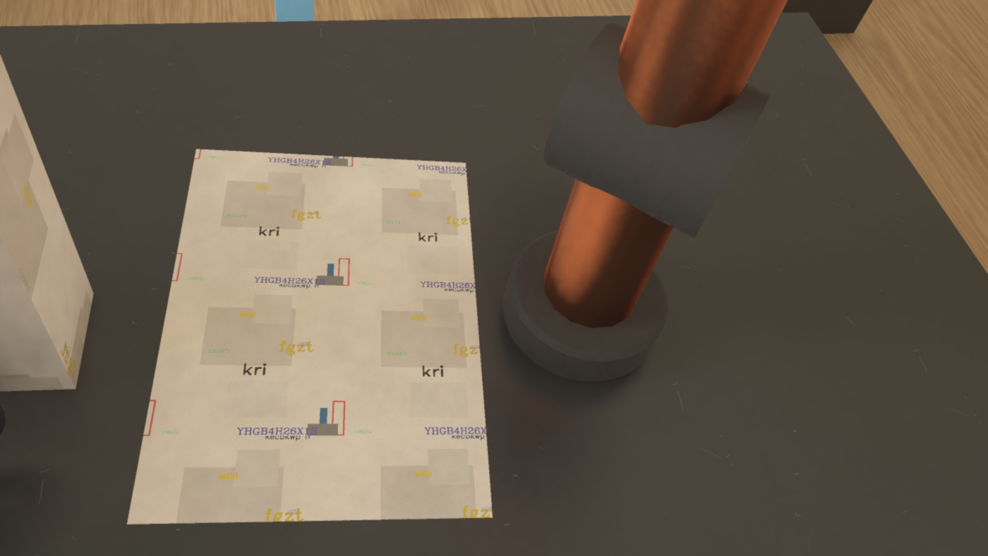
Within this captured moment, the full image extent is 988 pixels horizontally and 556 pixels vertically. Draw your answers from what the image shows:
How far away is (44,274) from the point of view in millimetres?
467

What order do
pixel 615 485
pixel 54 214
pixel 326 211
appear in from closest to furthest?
pixel 54 214
pixel 615 485
pixel 326 211

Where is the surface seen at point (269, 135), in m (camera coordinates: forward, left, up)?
(0.675, 0.179, 0.113)

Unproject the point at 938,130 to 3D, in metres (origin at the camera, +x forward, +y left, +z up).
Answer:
(2.230, -1.172, 0.389)

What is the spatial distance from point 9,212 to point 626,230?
32.2cm

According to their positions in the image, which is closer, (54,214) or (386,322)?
(54,214)

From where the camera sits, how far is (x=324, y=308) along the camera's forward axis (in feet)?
1.92

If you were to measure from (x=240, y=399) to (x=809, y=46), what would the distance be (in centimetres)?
65.8

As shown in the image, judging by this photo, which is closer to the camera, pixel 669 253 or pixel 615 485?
pixel 615 485

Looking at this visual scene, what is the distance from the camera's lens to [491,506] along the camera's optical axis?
0.52 metres

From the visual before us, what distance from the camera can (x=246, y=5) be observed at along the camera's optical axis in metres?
2.11

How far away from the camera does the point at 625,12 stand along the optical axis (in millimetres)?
2334

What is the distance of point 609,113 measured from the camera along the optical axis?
1.418 feet

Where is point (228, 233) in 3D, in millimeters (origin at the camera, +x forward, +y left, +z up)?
(611, 192, 32)

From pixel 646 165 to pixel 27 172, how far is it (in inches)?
12.68

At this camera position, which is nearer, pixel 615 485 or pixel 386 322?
pixel 615 485

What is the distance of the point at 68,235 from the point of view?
51.0 cm

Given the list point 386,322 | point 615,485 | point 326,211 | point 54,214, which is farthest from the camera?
point 326,211

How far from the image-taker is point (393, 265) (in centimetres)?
61.6

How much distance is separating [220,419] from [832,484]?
0.40m

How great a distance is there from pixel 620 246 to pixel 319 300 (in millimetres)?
218

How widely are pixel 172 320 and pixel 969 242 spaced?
77.02 inches

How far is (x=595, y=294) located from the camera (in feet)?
1.77
